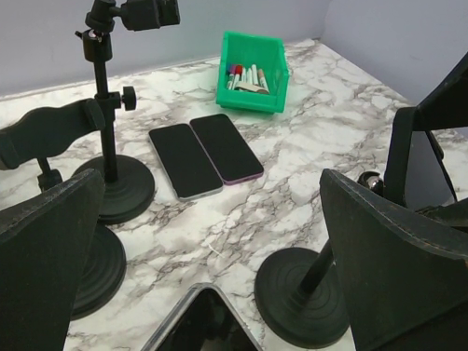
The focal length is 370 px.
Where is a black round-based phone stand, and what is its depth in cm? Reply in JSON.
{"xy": [103, 274], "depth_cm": 38.4}
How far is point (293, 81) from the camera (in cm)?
78.0
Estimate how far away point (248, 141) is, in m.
0.609
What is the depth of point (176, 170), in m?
0.523
